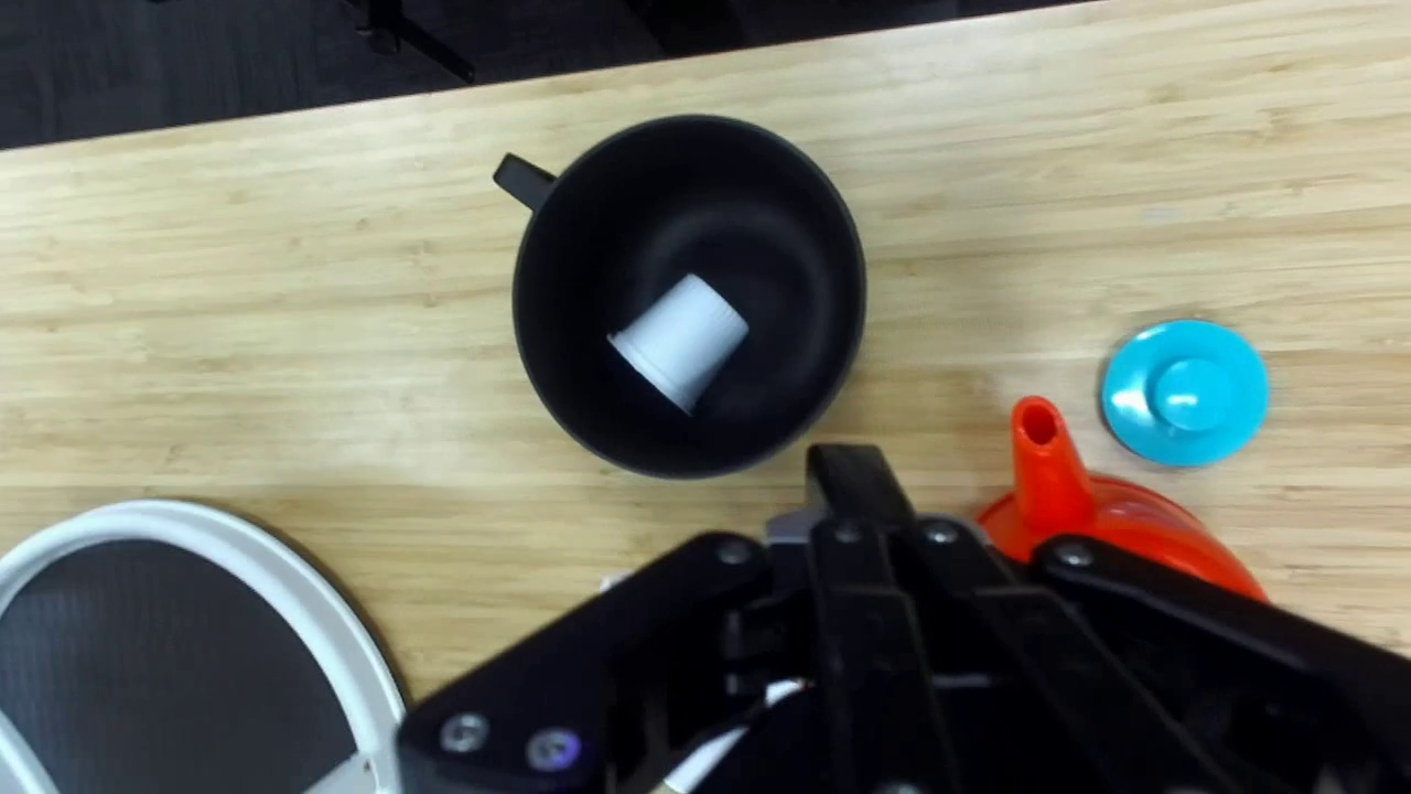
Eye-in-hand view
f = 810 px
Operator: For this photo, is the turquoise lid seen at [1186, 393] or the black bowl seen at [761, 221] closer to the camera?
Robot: turquoise lid
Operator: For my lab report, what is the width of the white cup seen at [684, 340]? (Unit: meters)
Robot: 0.047
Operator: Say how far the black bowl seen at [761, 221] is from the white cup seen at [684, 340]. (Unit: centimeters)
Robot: 6.8
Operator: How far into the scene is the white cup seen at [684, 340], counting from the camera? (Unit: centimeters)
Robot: 33.2
